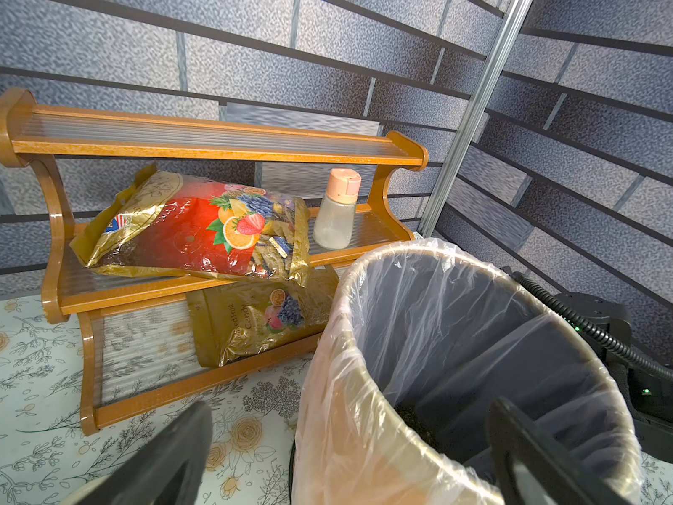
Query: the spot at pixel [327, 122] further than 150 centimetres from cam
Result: No
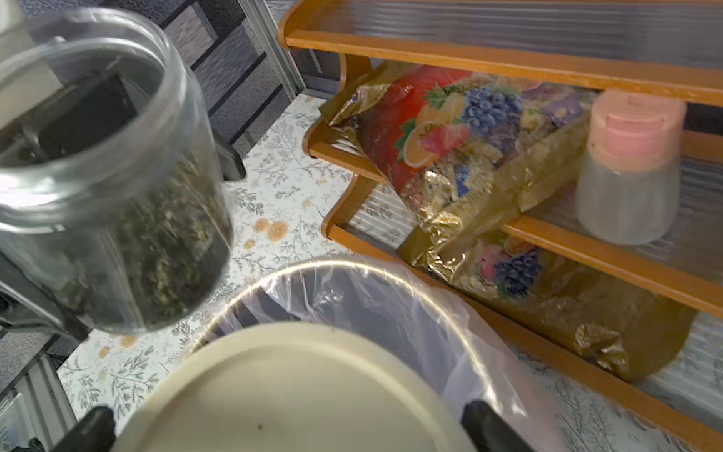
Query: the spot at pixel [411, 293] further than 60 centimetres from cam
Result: No
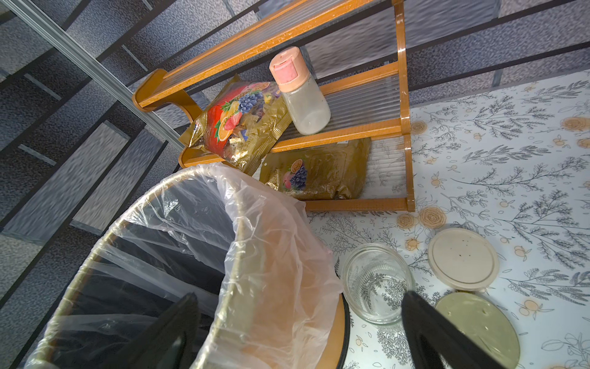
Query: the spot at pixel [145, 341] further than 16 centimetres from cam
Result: No
